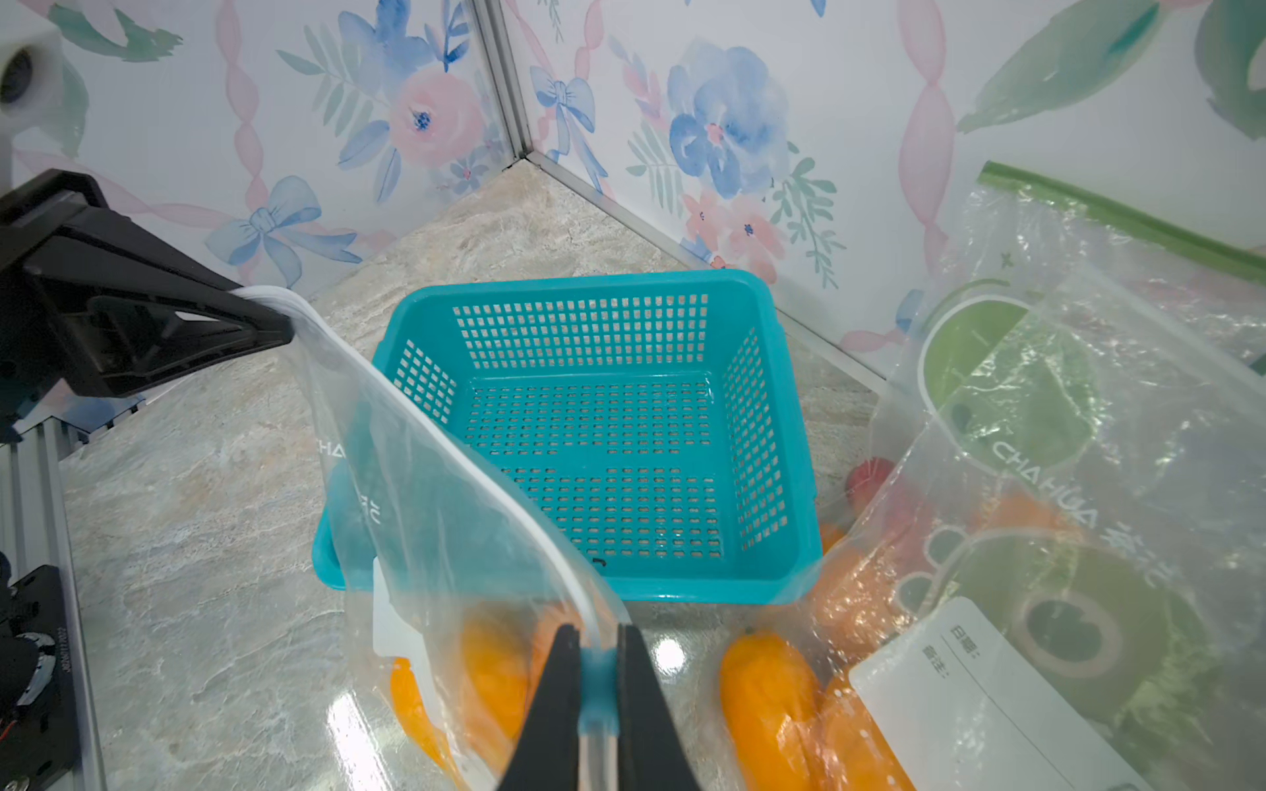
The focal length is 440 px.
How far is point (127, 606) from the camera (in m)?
0.42
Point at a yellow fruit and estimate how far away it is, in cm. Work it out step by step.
Pixel: (767, 673)
Edges: (723, 711), (815, 711)
Size in pixels = 815 − 723 = 92 px
True size ≈ 5.6 cm
Depth = focal length × true size / size in pixels = 440 × 5.6 / 92 = 26.8 cm
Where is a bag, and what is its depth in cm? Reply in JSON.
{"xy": [1022, 635], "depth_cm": 20.2}
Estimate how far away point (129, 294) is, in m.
0.18
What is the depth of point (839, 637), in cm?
25.6
